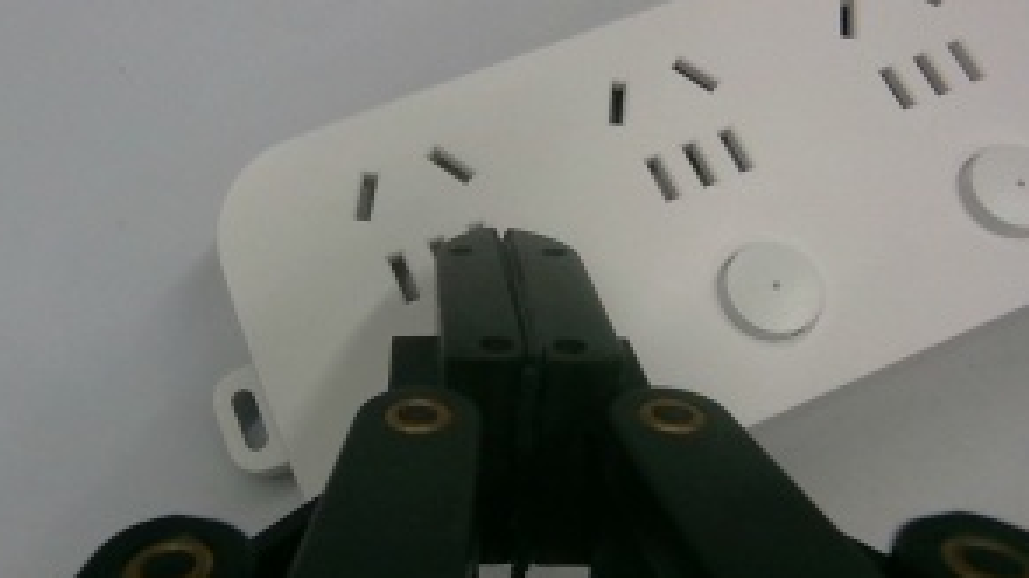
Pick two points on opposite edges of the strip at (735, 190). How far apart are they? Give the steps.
True size ≈ 6.7 cm
Edge pixels: (669, 5), (810, 397)
Apparent size = √((810 - 669)² + (397 - 5)²) = 417 px
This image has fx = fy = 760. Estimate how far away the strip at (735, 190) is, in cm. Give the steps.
Distance from the camera = focal length × true size / apparent size = 760 × 6.7 / 417 = 12.2 cm
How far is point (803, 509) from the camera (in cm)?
6.1
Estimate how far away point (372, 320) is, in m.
0.110
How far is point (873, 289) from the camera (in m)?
0.112
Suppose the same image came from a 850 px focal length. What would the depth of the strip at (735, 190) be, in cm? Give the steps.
Distance from the camera = focal length × true size / apparent size = 850 × 6.7 / 417 = 13.7 cm
